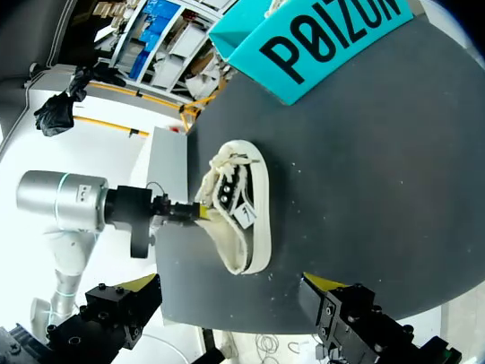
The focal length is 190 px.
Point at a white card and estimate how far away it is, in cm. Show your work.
Position in the image: (245, 215)
Edge pixels: (239, 206), (252, 223)
Apparent size = sqrt((252 - 239)^2 + (223 - 206)^2) = 21 px
Real size: about 3.5 cm
Distance from the camera = focal length * real size / apparent size = 190 * 3.5 / 21 = 31.7 cm
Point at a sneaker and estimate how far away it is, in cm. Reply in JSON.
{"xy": [233, 191], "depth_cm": 31.3}
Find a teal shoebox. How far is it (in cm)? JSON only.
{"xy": [267, 56], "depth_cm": 21.1}
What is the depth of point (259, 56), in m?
0.21
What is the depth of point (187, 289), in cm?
52.4
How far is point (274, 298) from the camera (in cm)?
28.7
